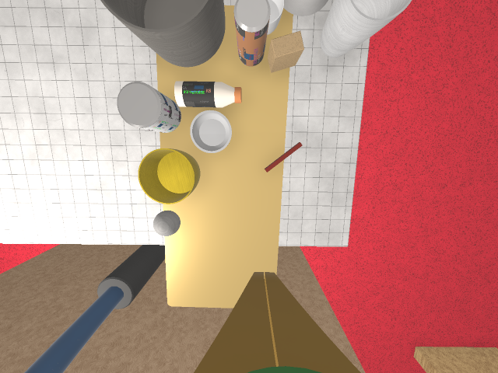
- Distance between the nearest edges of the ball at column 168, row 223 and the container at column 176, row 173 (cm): 3
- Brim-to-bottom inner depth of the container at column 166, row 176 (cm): 7
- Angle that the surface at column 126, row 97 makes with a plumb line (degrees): 90
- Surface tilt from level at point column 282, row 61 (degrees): 90
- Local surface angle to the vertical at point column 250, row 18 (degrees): 90
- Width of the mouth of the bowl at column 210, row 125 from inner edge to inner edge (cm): 8
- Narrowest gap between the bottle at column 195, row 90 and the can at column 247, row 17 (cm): 5
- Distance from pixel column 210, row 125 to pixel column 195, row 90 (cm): 8
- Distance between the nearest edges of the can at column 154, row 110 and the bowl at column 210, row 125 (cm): 3
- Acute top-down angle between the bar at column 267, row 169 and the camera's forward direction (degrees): 52
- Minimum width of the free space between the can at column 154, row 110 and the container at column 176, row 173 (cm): 4
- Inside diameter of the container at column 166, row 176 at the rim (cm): 11
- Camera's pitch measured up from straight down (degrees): 10
